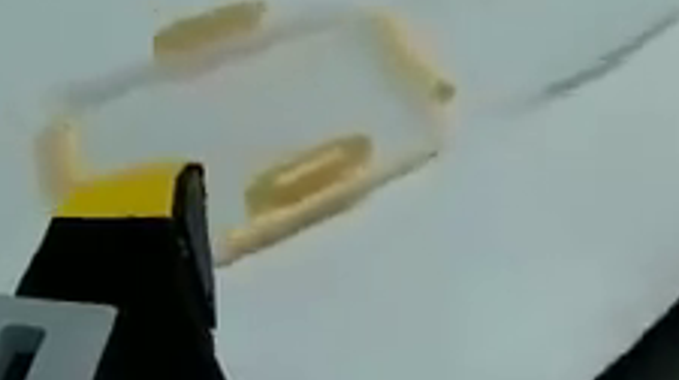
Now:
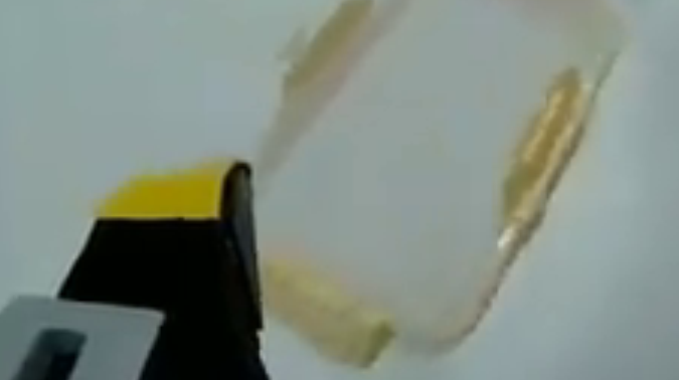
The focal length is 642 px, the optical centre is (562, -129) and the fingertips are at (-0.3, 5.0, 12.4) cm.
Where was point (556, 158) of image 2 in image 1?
[314, 204]
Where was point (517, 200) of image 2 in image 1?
[259, 210]
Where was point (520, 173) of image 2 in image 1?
[267, 189]
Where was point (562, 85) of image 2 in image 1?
[347, 147]
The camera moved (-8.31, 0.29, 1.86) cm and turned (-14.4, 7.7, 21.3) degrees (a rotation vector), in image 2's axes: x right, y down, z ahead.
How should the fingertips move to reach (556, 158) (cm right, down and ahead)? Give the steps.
Match in image 1: (314, 204)
Lens distortion: too large to triangulate
Depth ≈ 22.2 cm
Right of the camera ≈ -0.2 cm
Down from the camera ≈ 10.7 cm
From the fingertips = (right, down, depth) − fingertips = (-0.2, 10.7, 22.2) − (-0.3, 5.0, 12.4) = (0.1, 5.7, 9.8) cm
Between the fingers? no
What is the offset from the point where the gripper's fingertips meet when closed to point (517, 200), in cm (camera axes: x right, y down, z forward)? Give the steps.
Match in image 1: (259, 210)
Lens distortion: too large to triangulate
Depth ≈ 20.1 cm
Right of the camera ≈ -1.5 cm
Down from the camera ≈ 11.4 cm
From the fingertips = (right, down, depth) − fingertips = (-1.5, 11.4, 20.1) − (-0.3, 5.0, 12.4) = (-1.2, 6.4, 7.7) cm
Between the fingers? no
